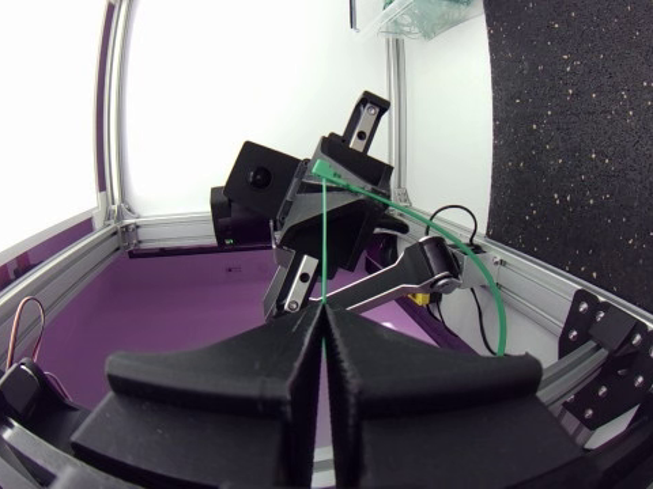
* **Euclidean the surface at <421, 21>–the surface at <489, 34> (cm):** 14.6
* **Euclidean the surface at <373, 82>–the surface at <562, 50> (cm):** 55.9
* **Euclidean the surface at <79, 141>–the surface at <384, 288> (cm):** 70.0
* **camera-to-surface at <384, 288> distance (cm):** 45.5
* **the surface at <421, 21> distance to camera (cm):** 46.5
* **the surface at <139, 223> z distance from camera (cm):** 67.5
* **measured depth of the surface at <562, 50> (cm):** 25.7
